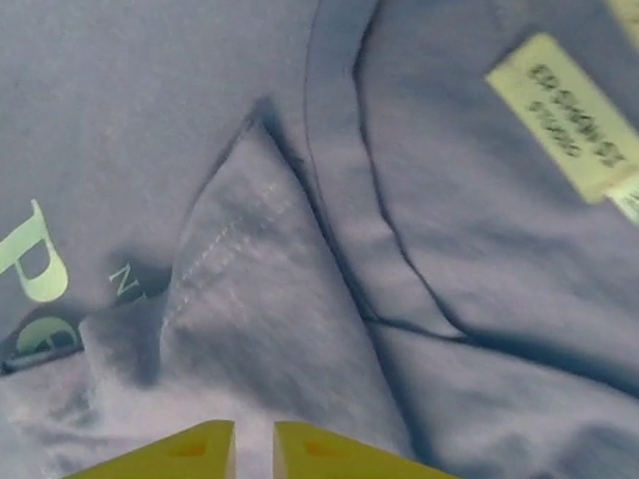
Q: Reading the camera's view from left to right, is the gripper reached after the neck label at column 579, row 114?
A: no
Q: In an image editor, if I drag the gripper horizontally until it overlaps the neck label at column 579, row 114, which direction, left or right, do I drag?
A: right
